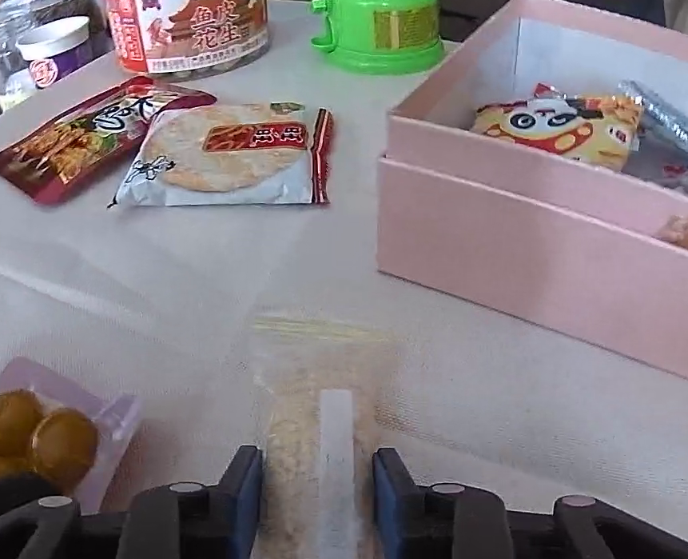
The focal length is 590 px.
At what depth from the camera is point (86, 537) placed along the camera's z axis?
0.078 m

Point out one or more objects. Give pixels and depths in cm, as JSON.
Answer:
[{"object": "open pink box", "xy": [626, 261], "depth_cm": 17.5}, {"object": "red snack pouch", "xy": [83, 141], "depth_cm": 30.4}, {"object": "rice cracker packet", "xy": [227, 157], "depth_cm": 27.3}]

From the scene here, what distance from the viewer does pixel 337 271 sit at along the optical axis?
23.6 cm

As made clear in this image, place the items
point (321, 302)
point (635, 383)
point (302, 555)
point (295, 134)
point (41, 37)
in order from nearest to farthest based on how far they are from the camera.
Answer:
point (302, 555), point (635, 383), point (321, 302), point (295, 134), point (41, 37)

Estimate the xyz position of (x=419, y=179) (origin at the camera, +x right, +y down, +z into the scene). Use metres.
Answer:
(0.025, -0.034, 0.197)

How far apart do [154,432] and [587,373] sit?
0.148 meters

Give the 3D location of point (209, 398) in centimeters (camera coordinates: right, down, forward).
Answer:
(-4.4, 3.9, 19.1)

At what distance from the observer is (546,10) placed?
312 millimetres

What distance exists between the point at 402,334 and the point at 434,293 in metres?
0.024

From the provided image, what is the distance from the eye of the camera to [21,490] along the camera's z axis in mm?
128

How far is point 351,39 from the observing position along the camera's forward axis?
38.0cm

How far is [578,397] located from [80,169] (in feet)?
0.854

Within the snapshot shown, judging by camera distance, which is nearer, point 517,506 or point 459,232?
point 517,506

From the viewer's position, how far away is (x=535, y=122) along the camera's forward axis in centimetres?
24.9

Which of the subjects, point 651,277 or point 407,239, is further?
point 407,239

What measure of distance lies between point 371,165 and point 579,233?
0.447ft

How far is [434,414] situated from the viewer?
184mm

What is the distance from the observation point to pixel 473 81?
26.7 centimetres
